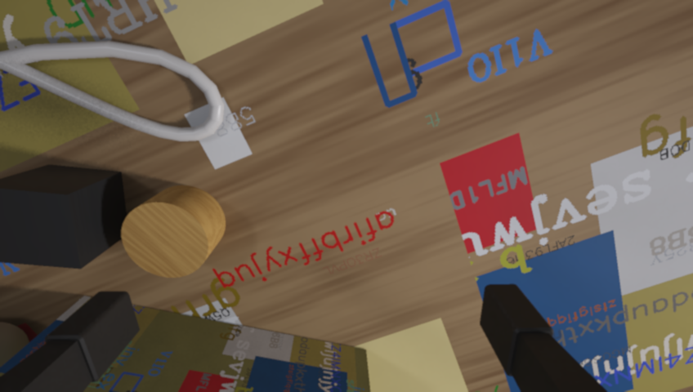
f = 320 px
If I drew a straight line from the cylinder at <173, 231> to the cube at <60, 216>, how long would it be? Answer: 4.0 centimetres
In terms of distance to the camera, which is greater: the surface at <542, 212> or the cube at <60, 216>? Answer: the surface at <542, 212>
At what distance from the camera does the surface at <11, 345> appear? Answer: 16.7 centimetres
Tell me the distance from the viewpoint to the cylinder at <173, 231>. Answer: 14.0 centimetres
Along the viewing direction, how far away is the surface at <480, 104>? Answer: 14.7 centimetres
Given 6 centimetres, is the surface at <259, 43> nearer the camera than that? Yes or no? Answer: no
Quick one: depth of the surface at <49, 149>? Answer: 14.9 centimetres
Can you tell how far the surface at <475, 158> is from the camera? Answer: 15.6 centimetres
